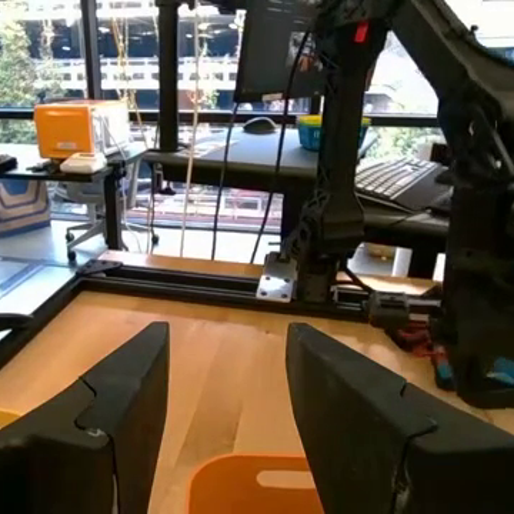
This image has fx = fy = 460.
Input: What is the full left/right, up/down, forward/back move of the jaws toward the orange basket at (260, 484)? In centimeters, please. Leave out the unit. Use signs: + is right and down and forward.
Output: [+3.9, +20.0, +15.2]
